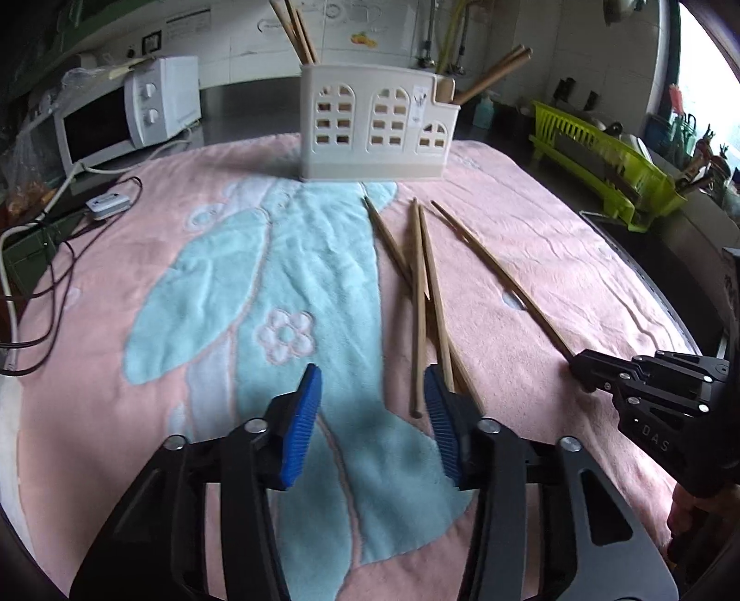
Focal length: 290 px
Please tell me the depth of the spot at pixel (566, 284) as seen from the camera.

around 23.2 cm

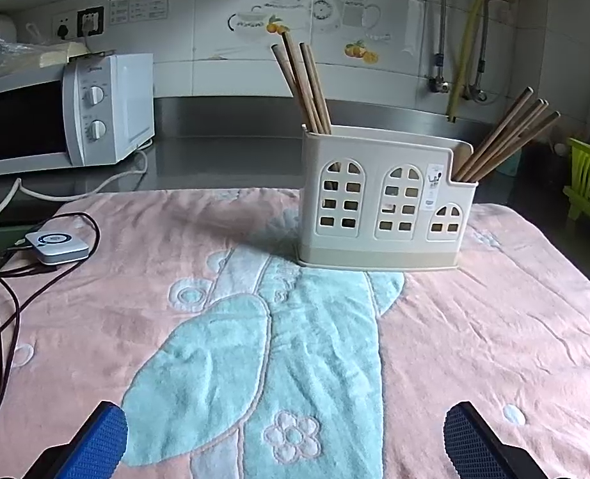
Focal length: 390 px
Please tell me the depth of the spot at pixel (450, 238) as seen from the camera.

around 42.9 cm

